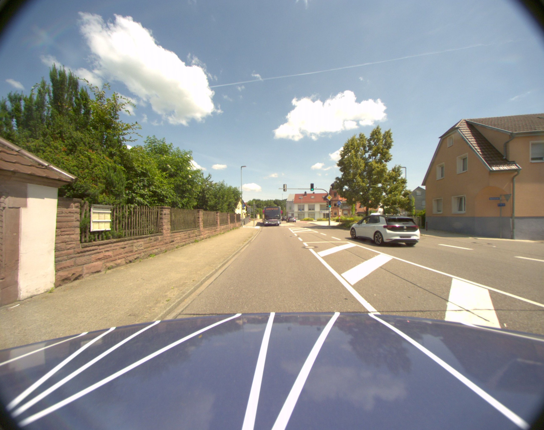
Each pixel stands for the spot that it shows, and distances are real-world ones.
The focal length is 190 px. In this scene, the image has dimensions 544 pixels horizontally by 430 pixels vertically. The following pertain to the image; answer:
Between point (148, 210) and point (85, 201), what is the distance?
2.29 m

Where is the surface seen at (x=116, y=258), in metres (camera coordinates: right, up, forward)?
(-4.41, -1.17, 5.38)

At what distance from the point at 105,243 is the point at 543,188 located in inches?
929

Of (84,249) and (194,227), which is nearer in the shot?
(84,249)

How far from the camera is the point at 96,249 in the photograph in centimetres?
478

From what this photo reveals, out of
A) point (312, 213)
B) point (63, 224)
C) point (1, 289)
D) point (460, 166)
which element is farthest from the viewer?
point (312, 213)

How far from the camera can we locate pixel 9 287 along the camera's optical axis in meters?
3.21

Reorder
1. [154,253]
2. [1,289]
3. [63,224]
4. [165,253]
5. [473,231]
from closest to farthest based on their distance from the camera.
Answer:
[1,289], [63,224], [154,253], [165,253], [473,231]

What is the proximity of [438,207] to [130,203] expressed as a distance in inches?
969

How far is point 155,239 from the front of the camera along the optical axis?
7.14 m

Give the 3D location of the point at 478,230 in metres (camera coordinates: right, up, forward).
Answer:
(15.18, -0.98, 14.13)

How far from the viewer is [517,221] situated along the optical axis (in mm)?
12857

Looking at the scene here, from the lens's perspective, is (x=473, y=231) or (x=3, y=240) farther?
(x=473, y=231)

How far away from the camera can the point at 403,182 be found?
66.5ft

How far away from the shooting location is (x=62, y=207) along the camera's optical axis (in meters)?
4.02

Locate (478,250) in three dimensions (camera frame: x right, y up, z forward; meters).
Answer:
(9.81, -1.60, 9.11)

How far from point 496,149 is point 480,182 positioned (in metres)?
2.60

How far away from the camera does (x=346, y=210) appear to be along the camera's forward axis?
63541 mm

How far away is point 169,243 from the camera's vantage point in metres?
8.02

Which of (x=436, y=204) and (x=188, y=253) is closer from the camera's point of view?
(x=188, y=253)

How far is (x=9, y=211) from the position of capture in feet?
10.5

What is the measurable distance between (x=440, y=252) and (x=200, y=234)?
1211 centimetres

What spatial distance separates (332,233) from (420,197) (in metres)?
52.1
